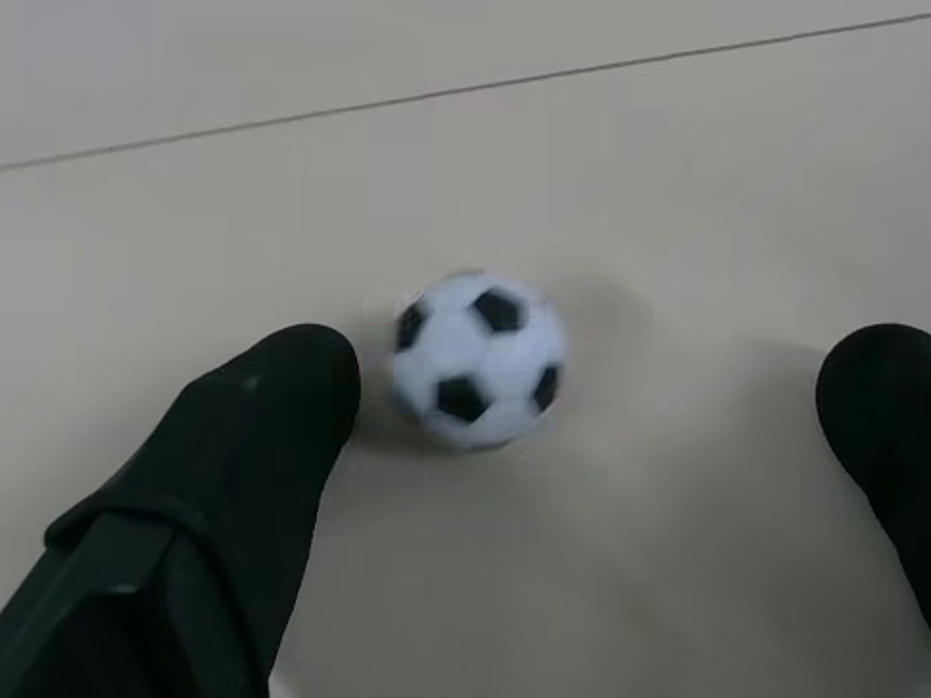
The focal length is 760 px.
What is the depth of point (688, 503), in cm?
9.4
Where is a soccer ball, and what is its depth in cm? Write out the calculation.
Pixel: (477, 369)
Opposite edges: (463, 447), (492, 275)
Apparent span = sqrt((492 - 463)^2 + (447 - 275)^2) = 174 px
Actual span: about 2.2 cm
Depth = focal length * actual span / apparent span = 760 * 2.2 / 174 = 9.6 cm
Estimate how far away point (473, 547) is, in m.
0.091
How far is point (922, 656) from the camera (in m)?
0.081
